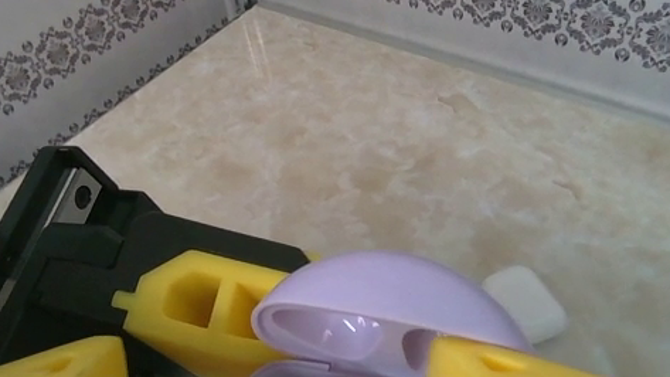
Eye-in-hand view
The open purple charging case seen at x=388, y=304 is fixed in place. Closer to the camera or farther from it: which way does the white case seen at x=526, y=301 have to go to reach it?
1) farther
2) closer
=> 2
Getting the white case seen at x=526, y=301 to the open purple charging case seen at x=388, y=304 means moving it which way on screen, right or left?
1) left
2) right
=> 1
